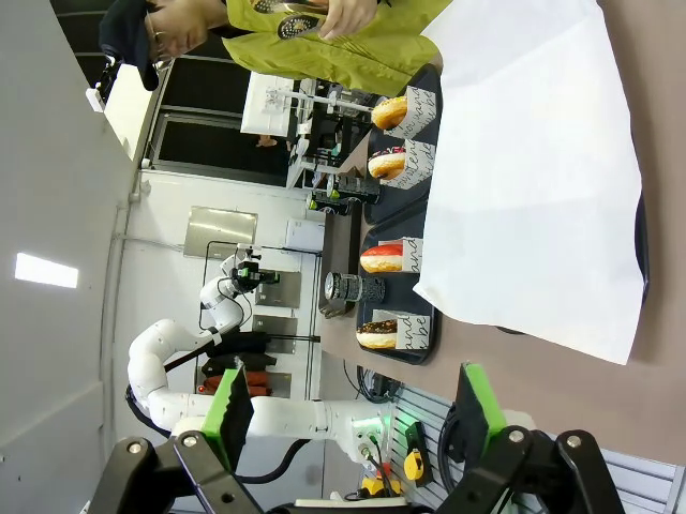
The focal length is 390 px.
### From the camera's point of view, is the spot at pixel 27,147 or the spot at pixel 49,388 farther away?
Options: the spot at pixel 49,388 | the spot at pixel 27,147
the spot at pixel 49,388

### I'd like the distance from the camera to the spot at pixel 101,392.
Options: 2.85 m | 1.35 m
2.85 m

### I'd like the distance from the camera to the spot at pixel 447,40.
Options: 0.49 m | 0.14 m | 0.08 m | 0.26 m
0.49 m

